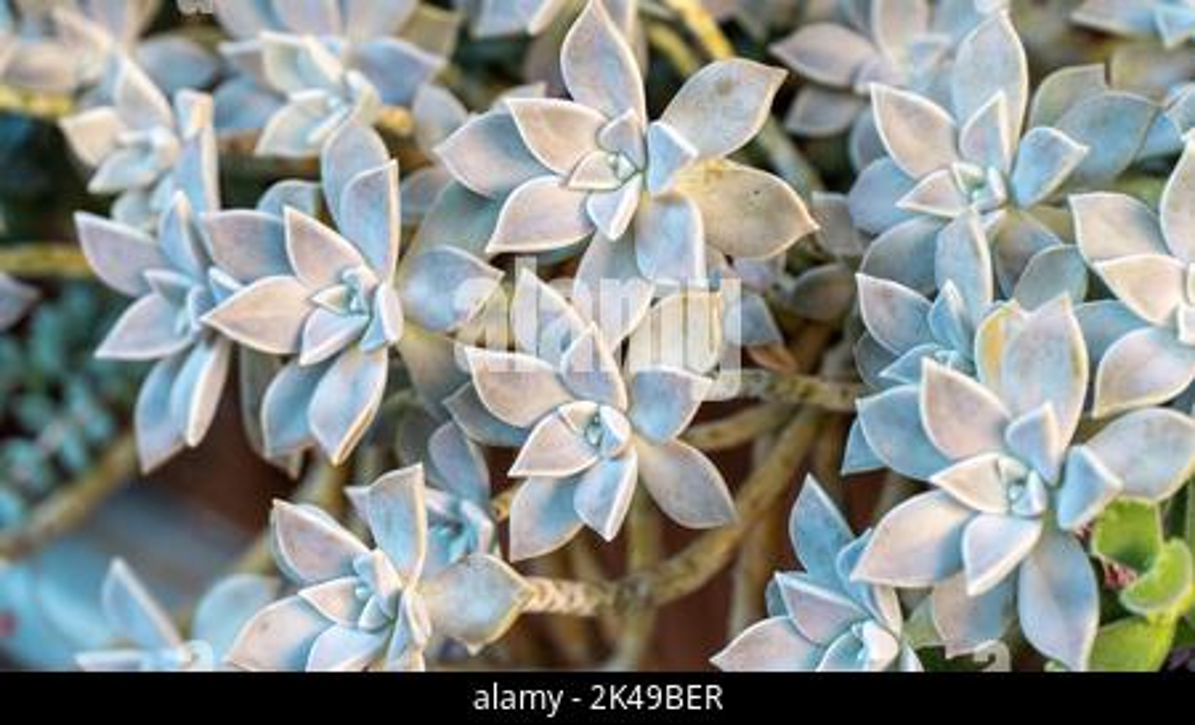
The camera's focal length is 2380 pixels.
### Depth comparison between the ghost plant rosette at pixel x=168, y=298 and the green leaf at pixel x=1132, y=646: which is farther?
The ghost plant rosette

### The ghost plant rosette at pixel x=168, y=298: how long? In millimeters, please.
About 87 mm

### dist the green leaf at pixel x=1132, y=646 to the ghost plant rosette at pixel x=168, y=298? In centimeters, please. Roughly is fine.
About 24 cm

